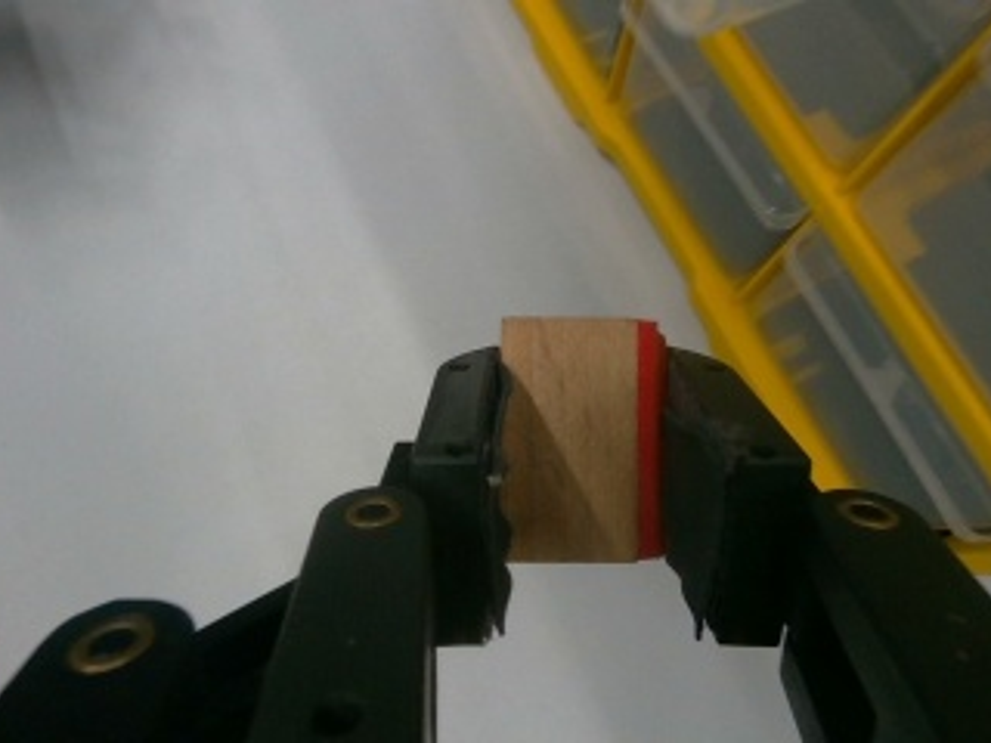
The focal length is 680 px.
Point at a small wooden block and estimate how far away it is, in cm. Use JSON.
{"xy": [571, 357], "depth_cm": 9.6}
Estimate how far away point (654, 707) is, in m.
0.280
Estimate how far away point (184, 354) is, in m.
0.315
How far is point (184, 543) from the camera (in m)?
0.291
